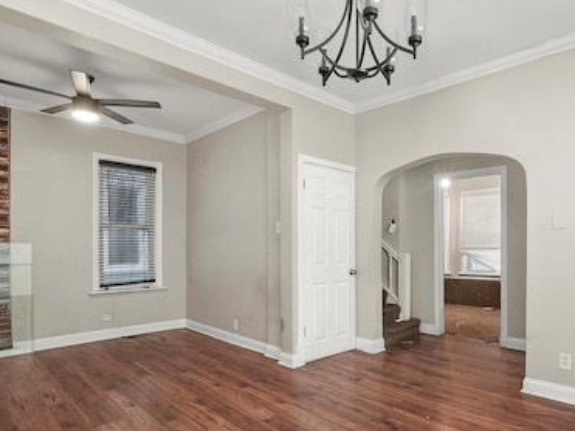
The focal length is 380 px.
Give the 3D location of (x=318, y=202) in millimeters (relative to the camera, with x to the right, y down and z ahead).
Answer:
(378, -125, 4181)

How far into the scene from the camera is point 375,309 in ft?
14.2

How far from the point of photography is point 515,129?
3145 mm

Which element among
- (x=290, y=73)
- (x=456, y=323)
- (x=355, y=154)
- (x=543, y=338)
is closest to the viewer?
(x=543, y=338)

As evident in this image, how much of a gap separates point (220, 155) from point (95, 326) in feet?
9.21

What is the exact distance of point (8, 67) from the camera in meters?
4.09

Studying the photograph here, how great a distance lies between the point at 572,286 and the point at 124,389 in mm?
3888

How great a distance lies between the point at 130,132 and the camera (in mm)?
5717

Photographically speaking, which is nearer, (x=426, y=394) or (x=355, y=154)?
(x=426, y=394)

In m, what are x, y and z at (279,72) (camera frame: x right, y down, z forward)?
(-0.04, -1.38, 3.85)

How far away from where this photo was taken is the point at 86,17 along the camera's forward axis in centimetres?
286

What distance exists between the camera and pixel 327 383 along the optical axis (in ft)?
10.9

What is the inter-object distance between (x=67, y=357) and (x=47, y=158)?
242 centimetres

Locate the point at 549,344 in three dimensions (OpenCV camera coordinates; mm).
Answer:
(2187, 1079, 2801)

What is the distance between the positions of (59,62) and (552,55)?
172 inches

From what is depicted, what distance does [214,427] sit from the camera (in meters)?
2.60

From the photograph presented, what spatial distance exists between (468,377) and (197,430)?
8.17 feet

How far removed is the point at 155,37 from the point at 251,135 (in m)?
1.84

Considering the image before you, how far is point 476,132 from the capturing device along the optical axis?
3.41 metres

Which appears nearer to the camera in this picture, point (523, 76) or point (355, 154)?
point (523, 76)

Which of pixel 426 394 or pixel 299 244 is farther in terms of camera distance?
pixel 299 244

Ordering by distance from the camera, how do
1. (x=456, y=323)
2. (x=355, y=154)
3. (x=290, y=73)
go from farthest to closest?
1. (x=456, y=323)
2. (x=355, y=154)
3. (x=290, y=73)

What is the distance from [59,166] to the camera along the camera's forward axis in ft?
17.0
